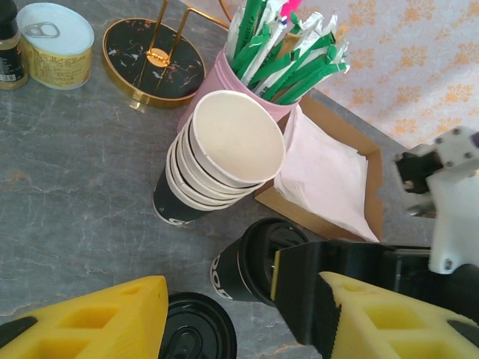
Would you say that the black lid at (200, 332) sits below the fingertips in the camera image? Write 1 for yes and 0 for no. 1
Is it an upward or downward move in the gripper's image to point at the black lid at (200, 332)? down
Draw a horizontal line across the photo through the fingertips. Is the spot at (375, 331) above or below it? below
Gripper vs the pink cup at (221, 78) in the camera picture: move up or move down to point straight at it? up
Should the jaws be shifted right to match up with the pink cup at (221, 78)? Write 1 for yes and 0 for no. 0
